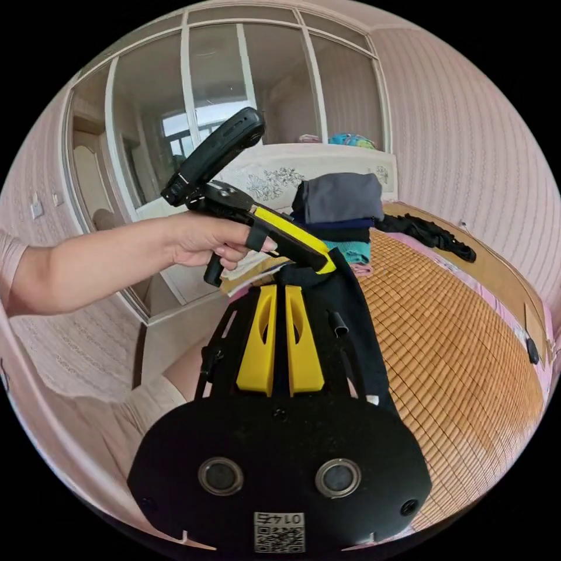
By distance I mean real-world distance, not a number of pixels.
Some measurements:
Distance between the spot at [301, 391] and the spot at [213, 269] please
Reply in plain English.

That's roughly 8 in.

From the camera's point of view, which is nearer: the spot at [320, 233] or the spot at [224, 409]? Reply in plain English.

Looks like the spot at [224, 409].

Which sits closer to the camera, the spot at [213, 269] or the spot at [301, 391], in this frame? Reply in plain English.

It's the spot at [301, 391].

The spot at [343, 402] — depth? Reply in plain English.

The camera is 2 in from the spot at [343, 402].

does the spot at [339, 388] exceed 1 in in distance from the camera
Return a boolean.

true

